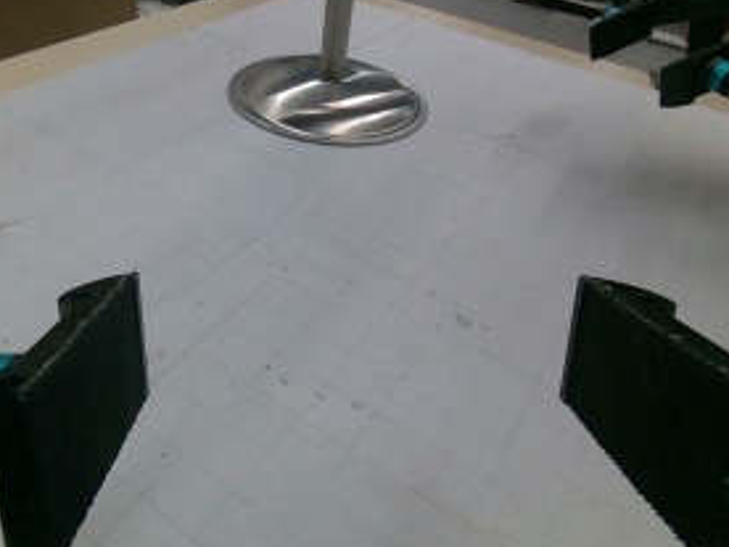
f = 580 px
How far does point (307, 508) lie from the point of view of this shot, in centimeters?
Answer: about 19.2cm
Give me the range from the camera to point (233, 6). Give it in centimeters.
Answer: about 60.4cm
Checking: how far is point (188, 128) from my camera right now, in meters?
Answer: about 0.368m
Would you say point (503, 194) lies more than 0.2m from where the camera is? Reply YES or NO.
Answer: YES
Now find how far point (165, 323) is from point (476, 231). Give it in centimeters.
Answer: about 17.9cm
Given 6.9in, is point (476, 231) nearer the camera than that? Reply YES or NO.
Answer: NO
